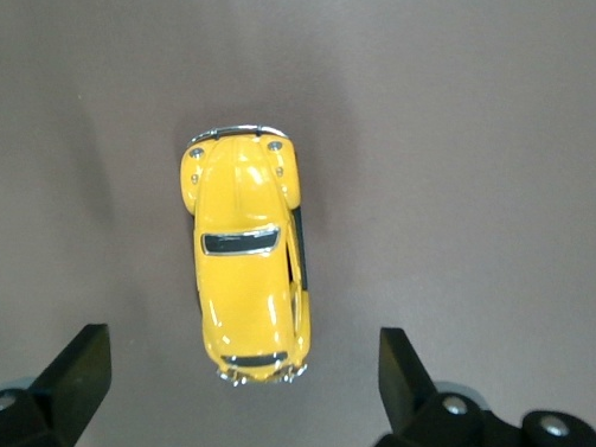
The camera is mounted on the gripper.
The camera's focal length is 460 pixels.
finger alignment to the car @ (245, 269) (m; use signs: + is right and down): 0.00, -0.02
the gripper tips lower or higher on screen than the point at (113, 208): lower
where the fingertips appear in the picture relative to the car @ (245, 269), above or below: below
